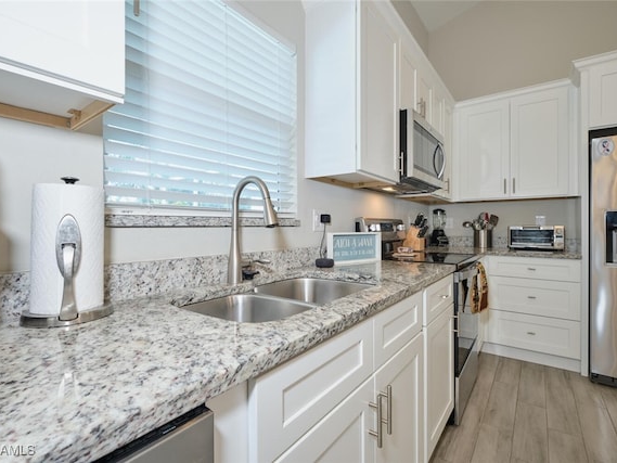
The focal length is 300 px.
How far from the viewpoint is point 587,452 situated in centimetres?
152

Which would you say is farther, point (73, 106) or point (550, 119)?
point (550, 119)

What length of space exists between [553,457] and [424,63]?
2.47 meters

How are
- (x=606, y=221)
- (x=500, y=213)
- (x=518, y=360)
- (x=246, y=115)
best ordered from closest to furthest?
1. (x=246, y=115)
2. (x=606, y=221)
3. (x=518, y=360)
4. (x=500, y=213)

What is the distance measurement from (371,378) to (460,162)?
2846 millimetres

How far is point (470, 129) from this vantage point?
306 cm

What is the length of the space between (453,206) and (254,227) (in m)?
2.84

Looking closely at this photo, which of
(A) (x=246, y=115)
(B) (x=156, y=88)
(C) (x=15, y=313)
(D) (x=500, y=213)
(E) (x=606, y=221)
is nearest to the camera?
(C) (x=15, y=313)

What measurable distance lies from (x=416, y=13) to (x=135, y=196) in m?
3.66

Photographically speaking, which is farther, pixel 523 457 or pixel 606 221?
pixel 606 221

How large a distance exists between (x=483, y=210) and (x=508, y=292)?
1011 millimetres

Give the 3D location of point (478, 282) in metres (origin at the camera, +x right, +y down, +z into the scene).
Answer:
(1.25, 0.37, 2.23)

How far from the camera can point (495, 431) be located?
1.69 meters

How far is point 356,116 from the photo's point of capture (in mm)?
1514

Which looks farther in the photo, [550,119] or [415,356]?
[550,119]

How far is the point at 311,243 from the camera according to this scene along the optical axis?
1.73 m

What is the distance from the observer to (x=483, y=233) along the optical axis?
311cm

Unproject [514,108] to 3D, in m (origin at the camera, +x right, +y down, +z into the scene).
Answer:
(1.91, -1.13, 2.83)

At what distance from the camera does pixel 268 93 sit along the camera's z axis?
59.9 inches

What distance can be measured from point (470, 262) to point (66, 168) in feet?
7.14

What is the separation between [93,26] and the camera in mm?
620

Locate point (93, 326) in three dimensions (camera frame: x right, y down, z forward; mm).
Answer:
(-483, 215, 681)

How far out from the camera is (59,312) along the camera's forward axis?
0.69 metres
